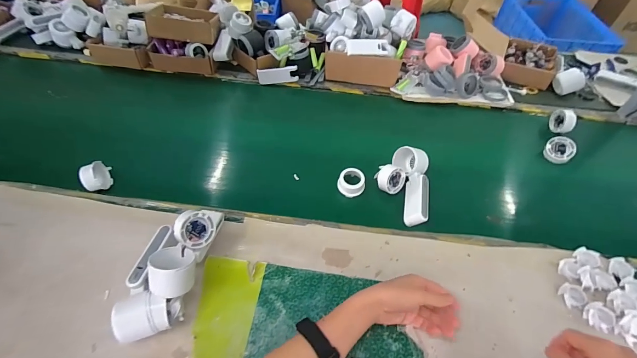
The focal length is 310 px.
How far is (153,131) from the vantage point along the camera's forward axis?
1279mm

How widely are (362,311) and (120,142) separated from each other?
111.3 cm

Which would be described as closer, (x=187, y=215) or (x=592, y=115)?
(x=187, y=215)

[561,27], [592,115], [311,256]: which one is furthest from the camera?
[561,27]

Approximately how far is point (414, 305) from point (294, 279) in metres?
0.184

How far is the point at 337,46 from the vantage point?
0.804m

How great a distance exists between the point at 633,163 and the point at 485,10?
1.891 metres

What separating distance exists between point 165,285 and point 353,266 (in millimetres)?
278

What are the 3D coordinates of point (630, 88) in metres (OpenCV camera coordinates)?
(0.836, -0.241, 0.841)

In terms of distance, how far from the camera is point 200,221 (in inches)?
18.26

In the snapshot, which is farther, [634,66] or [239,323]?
[634,66]

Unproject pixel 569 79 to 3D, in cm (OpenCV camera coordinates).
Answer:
(64.9, -25.8, 81.3)

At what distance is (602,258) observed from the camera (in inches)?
21.05

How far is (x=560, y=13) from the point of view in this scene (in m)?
2.016

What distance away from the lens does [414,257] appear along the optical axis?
0.532m

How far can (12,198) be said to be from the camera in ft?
1.788

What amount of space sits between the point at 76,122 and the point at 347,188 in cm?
85.8

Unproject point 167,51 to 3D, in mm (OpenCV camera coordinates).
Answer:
(-393, -331, 817)

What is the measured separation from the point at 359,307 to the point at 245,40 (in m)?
0.690

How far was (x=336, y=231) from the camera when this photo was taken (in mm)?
548

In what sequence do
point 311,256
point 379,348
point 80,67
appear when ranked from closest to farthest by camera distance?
point 379,348
point 311,256
point 80,67

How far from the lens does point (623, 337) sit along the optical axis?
1.527 feet

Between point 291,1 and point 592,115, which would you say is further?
point 291,1
